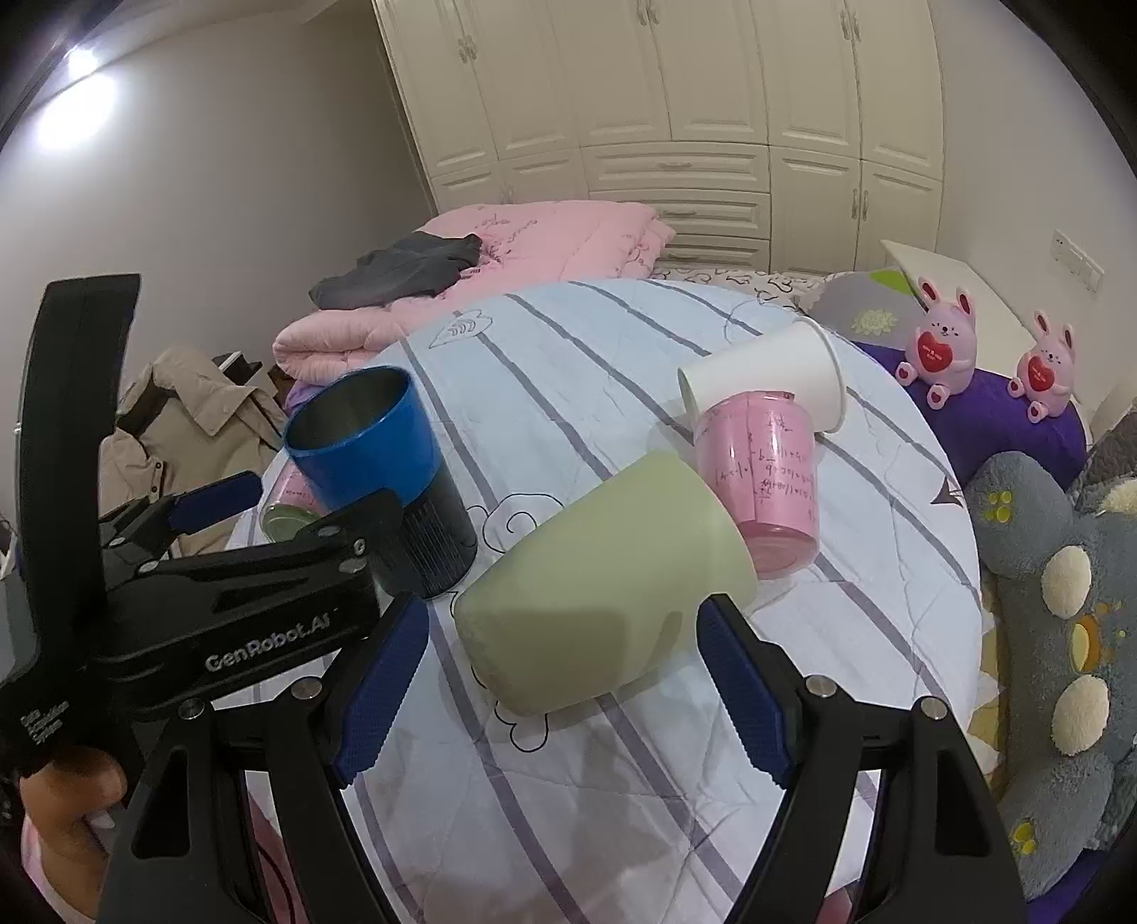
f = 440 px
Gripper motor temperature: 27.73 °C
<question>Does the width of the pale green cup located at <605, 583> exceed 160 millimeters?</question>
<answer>No.</answer>
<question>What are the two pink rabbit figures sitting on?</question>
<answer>A purple surface</answer>
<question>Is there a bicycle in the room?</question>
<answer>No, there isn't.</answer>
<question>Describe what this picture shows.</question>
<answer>Black gripper jaws with blue pads reach toward several cups on a striped cloth in a bedroom, with a pink quilt, pale cabinets and soft toys around.</answer>
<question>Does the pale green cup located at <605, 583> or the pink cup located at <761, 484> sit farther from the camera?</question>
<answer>The pink cup.</answer>
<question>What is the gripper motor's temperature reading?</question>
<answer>27.73 °C</answer>
